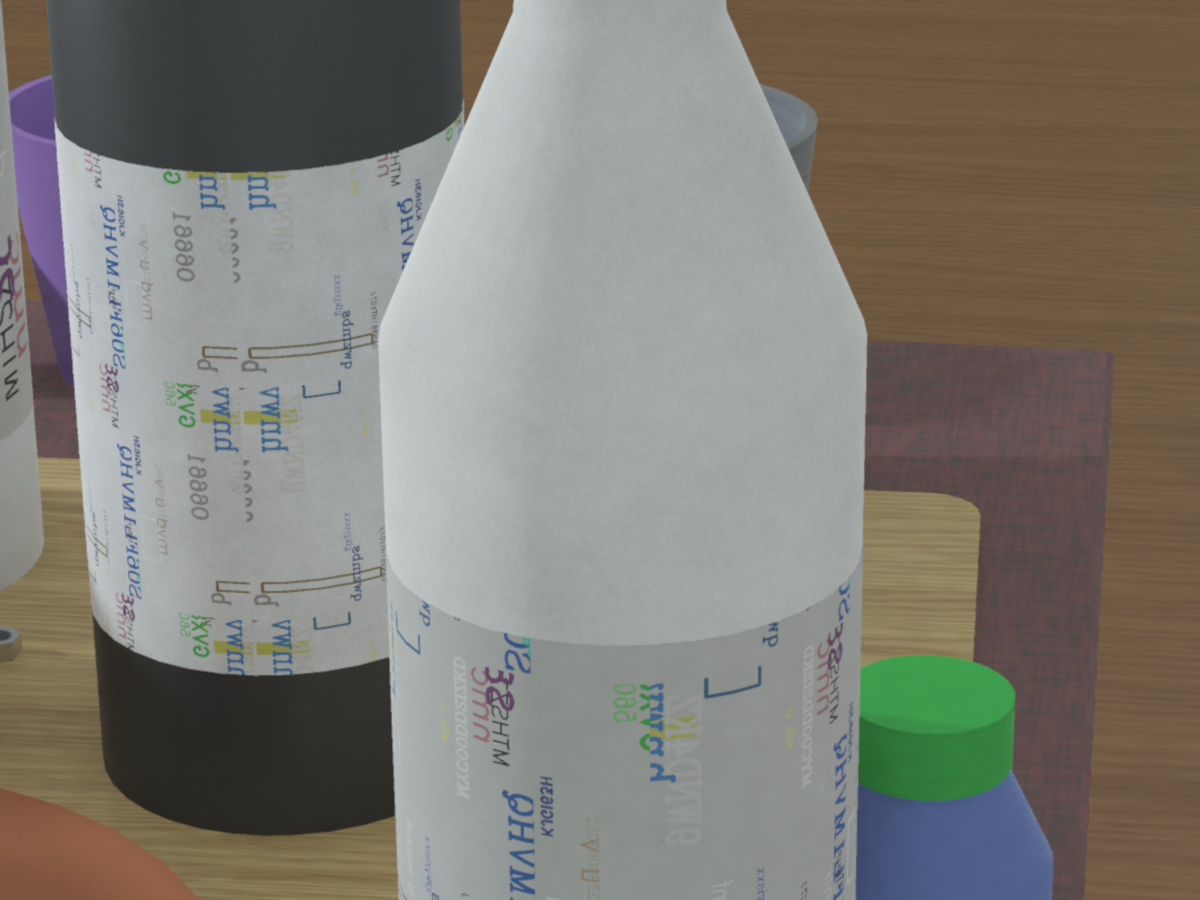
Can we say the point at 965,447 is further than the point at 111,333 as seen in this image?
Yes

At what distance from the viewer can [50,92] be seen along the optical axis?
1030 millimetres

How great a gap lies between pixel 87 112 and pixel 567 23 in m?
0.24

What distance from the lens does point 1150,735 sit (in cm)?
233.3

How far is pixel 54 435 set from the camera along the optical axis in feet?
3.24

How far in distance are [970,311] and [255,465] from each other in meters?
2.37

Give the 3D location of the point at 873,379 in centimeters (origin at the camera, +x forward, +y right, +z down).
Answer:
(102.2, 8.1, -2.1)

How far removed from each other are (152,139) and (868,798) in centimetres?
21.6

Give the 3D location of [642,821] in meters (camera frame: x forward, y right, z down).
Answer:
(0.531, 0.007, 0.057)

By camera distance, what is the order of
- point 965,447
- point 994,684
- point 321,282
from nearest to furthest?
1. point 994,684
2. point 321,282
3. point 965,447

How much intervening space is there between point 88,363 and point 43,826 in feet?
0.33

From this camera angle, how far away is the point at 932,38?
3853mm

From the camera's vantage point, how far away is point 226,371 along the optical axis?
2.384 feet

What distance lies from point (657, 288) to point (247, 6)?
0.22 metres

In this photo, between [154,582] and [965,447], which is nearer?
[154,582]

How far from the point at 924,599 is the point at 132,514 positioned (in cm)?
22.5

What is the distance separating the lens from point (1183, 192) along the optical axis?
3362mm

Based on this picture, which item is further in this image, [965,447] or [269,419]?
[965,447]

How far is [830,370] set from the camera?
0.52 m

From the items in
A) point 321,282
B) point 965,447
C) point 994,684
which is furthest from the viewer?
point 965,447

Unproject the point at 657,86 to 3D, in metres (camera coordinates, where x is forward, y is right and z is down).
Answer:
(0.506, 0.008, -0.053)

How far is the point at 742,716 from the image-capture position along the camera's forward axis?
0.53 meters

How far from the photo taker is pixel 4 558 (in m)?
0.89
